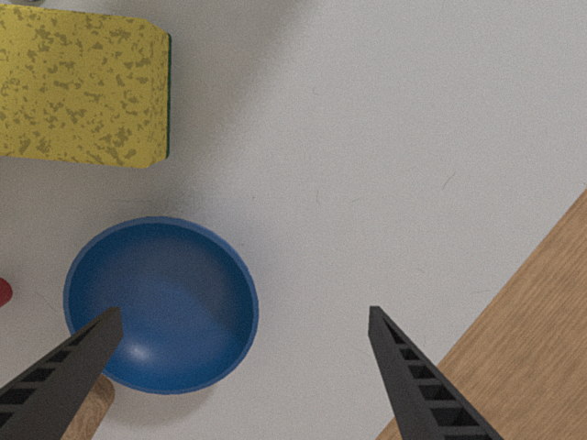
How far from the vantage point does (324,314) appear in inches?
10.77

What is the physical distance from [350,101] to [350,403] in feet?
0.648

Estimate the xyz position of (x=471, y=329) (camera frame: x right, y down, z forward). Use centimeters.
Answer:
(44.5, 27.4, 107.4)

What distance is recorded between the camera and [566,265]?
1033 mm

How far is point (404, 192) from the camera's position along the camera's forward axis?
25.4 centimetres

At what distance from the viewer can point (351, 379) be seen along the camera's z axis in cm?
28.6

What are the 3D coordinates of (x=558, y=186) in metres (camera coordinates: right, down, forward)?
(0.156, -0.020, 0.254)

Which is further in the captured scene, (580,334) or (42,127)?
(580,334)

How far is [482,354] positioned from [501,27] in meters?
1.038

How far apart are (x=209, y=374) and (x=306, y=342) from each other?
64mm

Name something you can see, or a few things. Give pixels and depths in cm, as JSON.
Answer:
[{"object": "bowl", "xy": [166, 302], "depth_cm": 26.5}, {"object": "sponge", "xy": [83, 87], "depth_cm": 19.7}]

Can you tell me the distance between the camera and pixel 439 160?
0.818 feet

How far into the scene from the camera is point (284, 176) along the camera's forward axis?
250 mm

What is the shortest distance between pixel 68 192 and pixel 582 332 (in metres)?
1.231

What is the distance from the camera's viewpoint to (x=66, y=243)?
259mm

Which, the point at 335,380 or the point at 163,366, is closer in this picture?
the point at 163,366

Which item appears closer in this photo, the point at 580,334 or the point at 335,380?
the point at 335,380

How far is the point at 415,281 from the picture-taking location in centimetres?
26.9
